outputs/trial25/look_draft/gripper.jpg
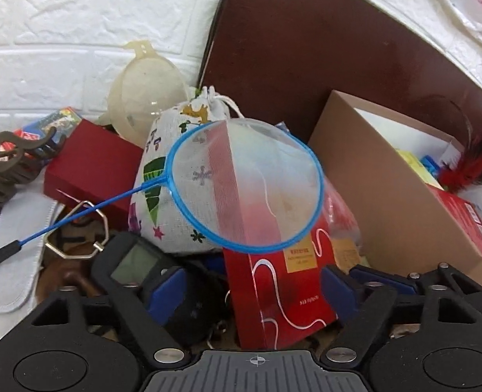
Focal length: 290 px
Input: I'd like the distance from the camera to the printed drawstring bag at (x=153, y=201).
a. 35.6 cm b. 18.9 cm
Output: b
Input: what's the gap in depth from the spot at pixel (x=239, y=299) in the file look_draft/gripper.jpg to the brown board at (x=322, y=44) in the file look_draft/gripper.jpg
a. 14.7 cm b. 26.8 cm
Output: a
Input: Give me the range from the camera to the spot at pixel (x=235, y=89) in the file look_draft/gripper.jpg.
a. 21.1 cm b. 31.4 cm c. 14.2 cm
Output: b
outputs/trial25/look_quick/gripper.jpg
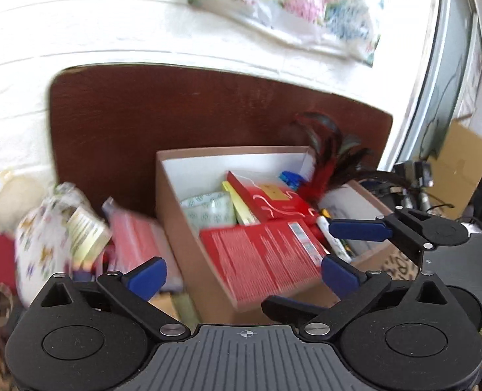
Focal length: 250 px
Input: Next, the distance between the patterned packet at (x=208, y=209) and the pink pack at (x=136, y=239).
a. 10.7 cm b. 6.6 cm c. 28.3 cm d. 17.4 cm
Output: a
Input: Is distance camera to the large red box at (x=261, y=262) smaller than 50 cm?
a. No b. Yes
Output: b
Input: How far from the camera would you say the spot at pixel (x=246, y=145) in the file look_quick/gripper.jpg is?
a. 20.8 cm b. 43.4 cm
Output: b
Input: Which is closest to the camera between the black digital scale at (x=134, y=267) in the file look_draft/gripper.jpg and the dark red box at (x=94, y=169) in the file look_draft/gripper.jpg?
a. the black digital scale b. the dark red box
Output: a
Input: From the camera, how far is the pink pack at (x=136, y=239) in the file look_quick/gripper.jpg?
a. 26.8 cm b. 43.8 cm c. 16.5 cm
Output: a
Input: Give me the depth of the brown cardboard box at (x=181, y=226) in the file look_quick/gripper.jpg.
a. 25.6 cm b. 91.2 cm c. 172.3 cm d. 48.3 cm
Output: a
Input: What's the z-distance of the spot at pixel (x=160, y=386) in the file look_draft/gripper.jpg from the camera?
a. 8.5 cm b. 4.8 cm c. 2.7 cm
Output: b
